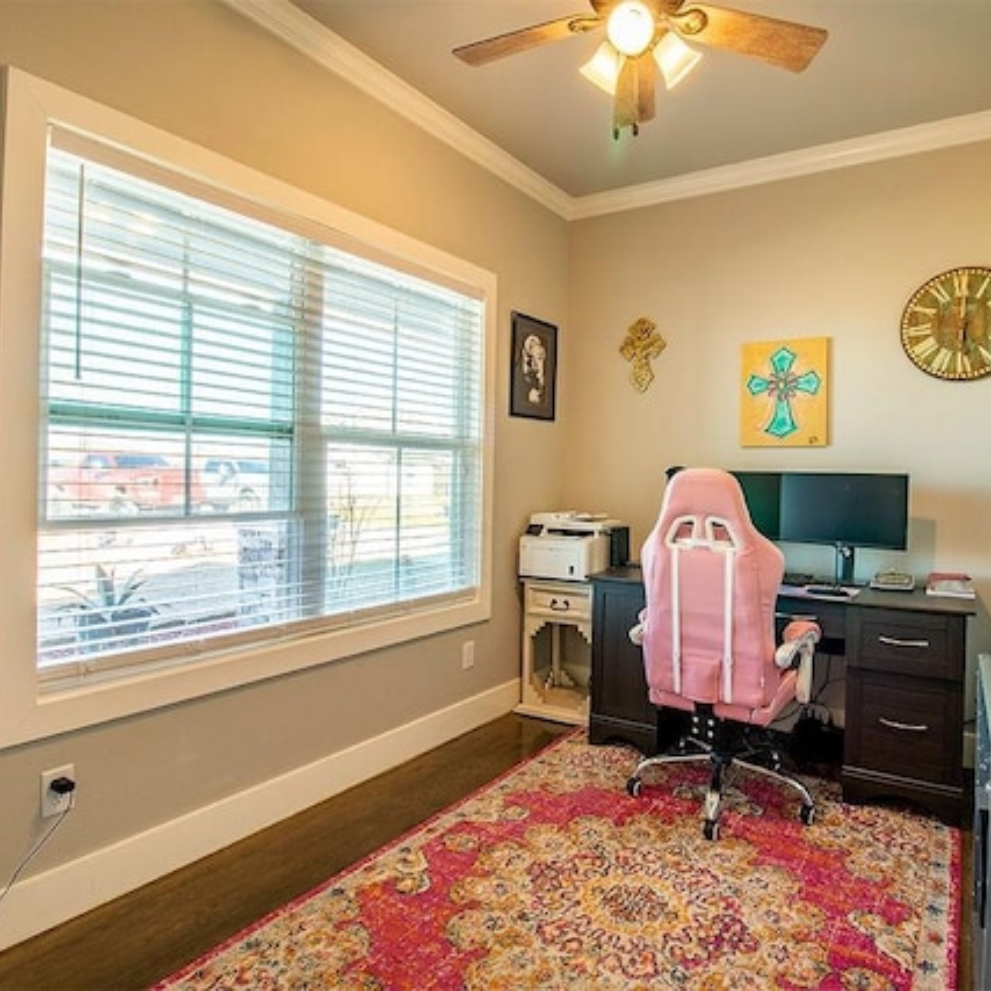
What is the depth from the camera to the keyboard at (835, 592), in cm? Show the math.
Edge pixels: (804, 590), (860, 592)
Physical size across the view ≈ 22.2 cm
Apparent size = √((860 − 804)² + (592 − 590)²) = 56 px
Focal length ≈ 720 px
Depth = focal length × physical size ÷ apparent size = 720 × 22.2 ÷ 56 = 285.4 cm
